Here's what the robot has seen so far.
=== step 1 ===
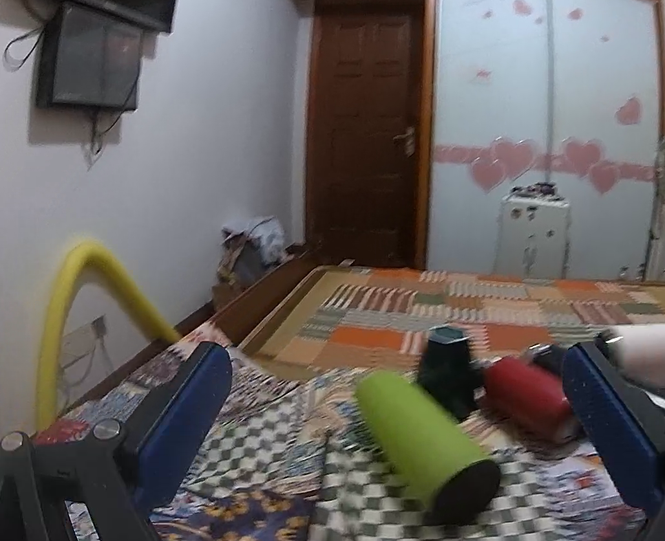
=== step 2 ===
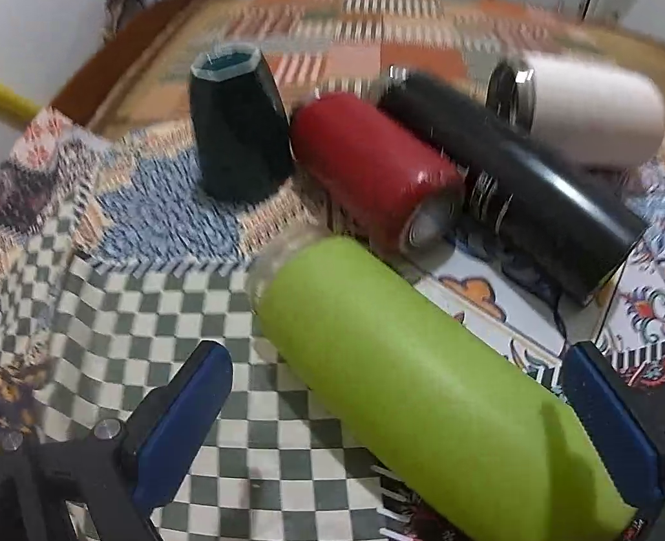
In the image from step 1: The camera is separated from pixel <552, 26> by 6 feet.
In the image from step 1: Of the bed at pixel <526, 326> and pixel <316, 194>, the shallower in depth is the bed at pixel <526, 326>.
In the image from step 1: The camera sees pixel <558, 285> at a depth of 4 feet.
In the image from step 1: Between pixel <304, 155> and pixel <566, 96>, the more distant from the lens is pixel <304, 155>.
